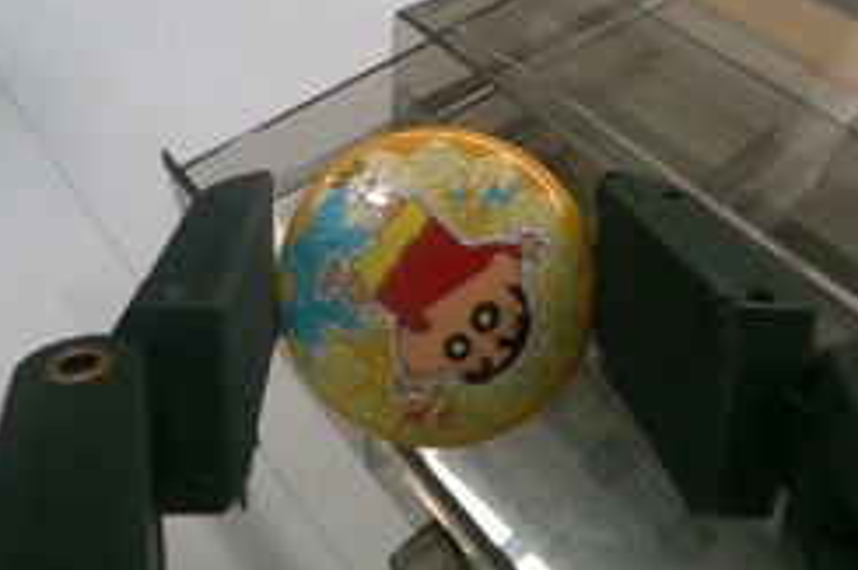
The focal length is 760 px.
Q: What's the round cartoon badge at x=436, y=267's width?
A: 37 mm
